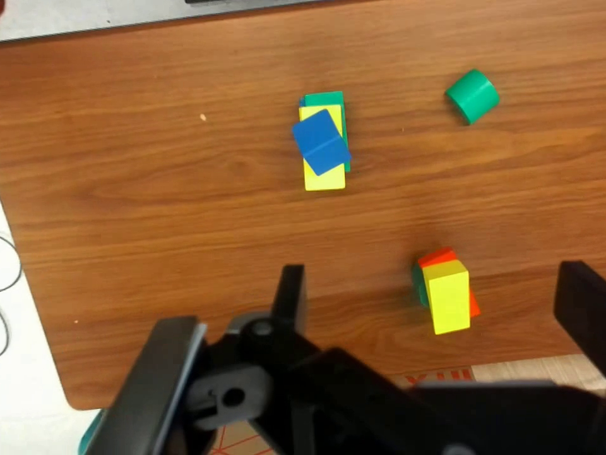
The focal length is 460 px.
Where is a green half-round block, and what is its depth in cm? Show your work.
Pixel: (473, 97)
Opposite edges: (460, 78), (486, 112)
Size in pixels = √((486 - 460)² + (112 - 78)²) = 43 px
Real size ≈ 3.6 cm
Depth = focal length · real size / size in pixels = 460 · 3.6 / 43 = 38.5 cm
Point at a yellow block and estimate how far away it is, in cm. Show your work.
Pixel: (445, 275)
Opposite edges: (429, 300), (469, 292)
Size in pixels = √((469 - 429)² + (300 - 292)²) = 41 px
Real size ≈ 3.2 cm
Depth = focal length · real size / size in pixels = 460 · 3.2 / 41 = 35.9 cm
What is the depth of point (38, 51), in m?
0.372
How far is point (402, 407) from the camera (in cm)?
8.0
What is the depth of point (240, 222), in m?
0.423
